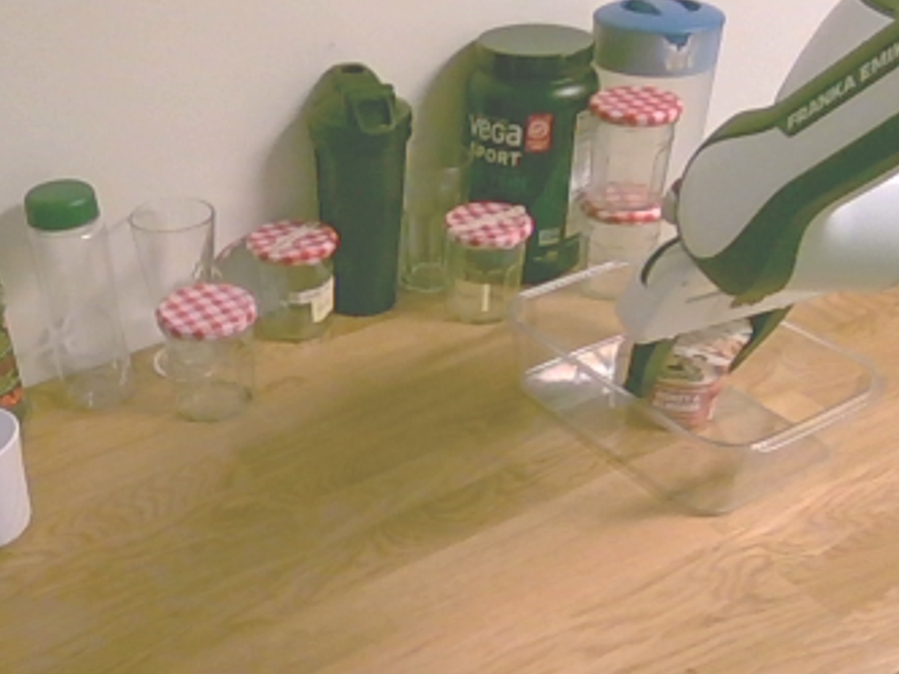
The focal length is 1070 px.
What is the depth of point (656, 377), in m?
0.835
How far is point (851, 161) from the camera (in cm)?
49.9
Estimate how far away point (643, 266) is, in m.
0.724
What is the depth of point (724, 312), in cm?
77.5
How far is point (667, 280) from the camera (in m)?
0.719
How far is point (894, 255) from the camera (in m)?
0.575
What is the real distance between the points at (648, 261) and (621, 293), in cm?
4.6
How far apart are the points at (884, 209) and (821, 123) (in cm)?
7.9
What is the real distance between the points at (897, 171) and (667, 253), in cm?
22.0
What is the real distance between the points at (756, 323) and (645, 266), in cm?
16.8
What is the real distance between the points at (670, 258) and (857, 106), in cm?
22.5
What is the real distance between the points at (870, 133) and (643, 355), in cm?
35.3
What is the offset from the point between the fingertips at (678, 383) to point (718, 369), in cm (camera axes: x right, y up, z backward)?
3.5, 1.2, -0.5
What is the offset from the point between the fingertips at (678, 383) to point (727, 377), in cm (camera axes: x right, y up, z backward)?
3.9, 0.4, 0.2
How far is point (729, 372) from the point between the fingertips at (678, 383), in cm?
4.1
